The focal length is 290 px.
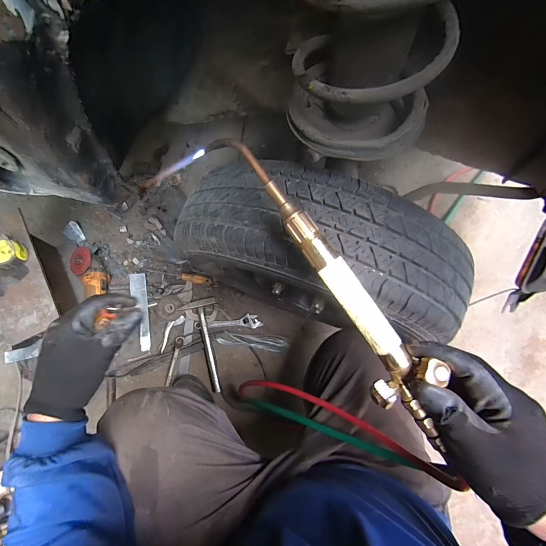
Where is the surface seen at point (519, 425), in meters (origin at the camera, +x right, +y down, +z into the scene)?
(0.195, 0.122, 0.235)

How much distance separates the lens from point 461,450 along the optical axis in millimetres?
243

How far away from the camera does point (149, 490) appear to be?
0.336 m

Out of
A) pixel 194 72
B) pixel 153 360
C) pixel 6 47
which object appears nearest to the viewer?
pixel 6 47

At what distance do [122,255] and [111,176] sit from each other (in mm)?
542

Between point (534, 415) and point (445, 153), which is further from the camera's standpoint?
point (445, 153)

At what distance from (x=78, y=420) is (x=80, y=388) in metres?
0.039

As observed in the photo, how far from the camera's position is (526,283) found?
1.971ft

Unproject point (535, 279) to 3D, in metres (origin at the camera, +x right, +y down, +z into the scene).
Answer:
(0.505, 0.015, 0.588)

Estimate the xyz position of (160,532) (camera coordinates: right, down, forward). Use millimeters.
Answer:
(-139, 318, 331)

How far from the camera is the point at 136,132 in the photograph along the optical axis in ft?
1.759

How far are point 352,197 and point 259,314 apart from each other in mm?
635

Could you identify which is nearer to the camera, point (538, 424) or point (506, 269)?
point (538, 424)

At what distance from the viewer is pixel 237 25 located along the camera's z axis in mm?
457

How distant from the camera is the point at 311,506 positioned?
0.345m

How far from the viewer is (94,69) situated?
1.000ft

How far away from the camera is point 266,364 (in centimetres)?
88.7

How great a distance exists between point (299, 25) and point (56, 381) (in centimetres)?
52.4

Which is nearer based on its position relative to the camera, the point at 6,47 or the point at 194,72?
the point at 6,47

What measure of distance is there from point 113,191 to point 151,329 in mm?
508

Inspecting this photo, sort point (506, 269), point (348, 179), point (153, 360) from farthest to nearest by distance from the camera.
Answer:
1. point (506, 269)
2. point (153, 360)
3. point (348, 179)

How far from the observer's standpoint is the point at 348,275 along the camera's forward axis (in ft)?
0.938

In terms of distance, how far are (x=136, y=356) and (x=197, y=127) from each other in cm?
81.2
